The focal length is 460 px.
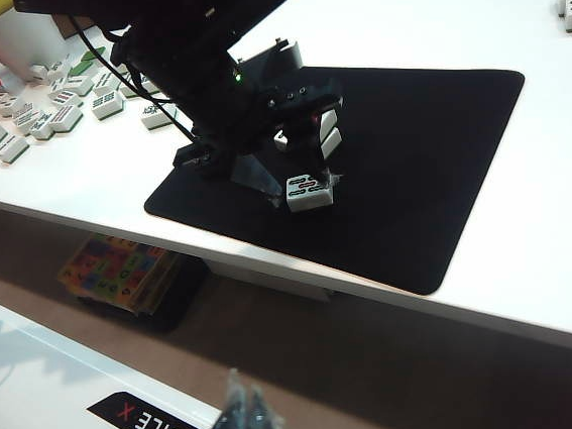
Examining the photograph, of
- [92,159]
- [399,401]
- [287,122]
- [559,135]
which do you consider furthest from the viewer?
[399,401]

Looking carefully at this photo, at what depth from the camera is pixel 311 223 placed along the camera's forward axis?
455 mm

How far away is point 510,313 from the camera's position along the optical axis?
1.104 feet

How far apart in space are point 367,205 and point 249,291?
38.83 inches

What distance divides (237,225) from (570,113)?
13.50 inches

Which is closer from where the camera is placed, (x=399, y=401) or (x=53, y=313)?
(x=399, y=401)

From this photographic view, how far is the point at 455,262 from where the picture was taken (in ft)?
1.238

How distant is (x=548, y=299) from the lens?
13.14 inches

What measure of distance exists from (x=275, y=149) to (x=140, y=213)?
181mm

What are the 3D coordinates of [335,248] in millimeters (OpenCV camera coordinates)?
(46, 32, 425)

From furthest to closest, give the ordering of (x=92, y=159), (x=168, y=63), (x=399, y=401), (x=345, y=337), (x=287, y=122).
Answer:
(x=345, y=337), (x=399, y=401), (x=92, y=159), (x=287, y=122), (x=168, y=63)

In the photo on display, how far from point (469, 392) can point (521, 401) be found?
10.2 centimetres

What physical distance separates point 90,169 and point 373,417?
2.654ft

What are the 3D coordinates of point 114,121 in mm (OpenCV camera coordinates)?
(-270, -146, 729)

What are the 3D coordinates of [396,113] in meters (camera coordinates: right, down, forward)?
(0.124, -0.113, 0.515)

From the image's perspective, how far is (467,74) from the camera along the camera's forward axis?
518 mm

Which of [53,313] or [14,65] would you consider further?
[53,313]

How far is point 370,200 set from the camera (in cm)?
44.8

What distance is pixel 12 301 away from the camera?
1.710 meters

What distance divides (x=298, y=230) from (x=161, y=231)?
0.557 ft

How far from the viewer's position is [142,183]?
0.597 meters

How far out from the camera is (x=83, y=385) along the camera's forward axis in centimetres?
42.9

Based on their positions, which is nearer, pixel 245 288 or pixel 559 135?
pixel 559 135
